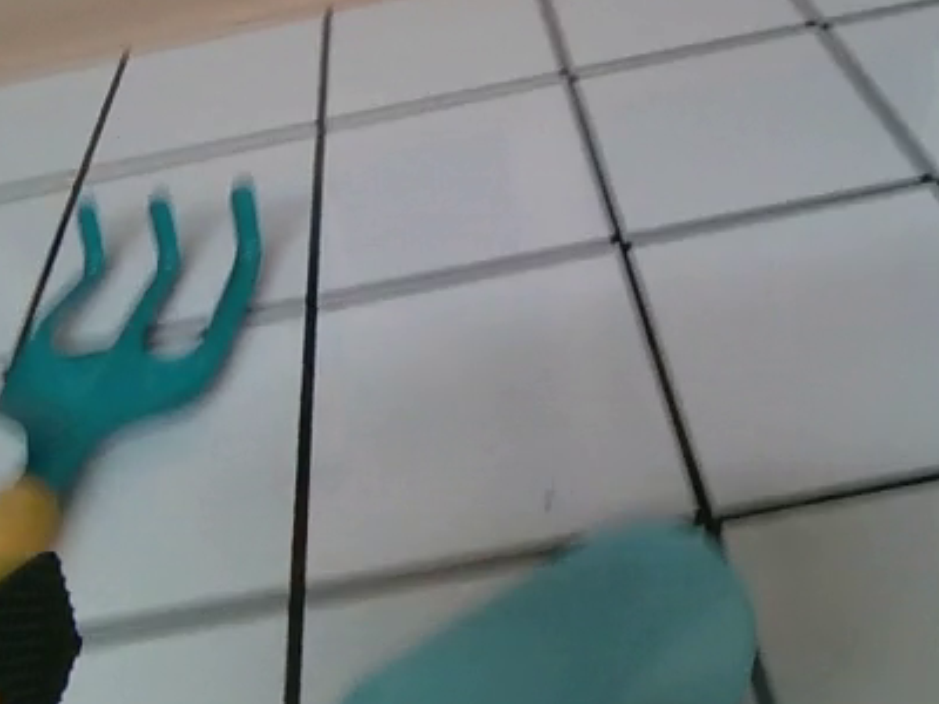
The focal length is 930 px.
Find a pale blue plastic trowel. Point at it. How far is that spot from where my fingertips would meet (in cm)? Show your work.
Where the fingertips would meet: at (515, 603), depth ≈ 9.3 cm
Pale blue plastic trowel: at (585, 695), depth ≈ 17.8 cm
Forward = object depth - fingertip depth = 17.8 - 9.3 = 8.5 cm
Right of the fingertips ≈ 1.6 cm
Down from the fingertips ≈ 5.0 cm
Total distance = sqrt(forward^2 + right^2 + down^2) = sqrt(8.5^2 + 1.6^2 + 5.0^2) = 10.0 cm
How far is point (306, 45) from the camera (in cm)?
41.9
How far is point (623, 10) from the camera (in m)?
0.40
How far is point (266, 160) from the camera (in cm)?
35.9
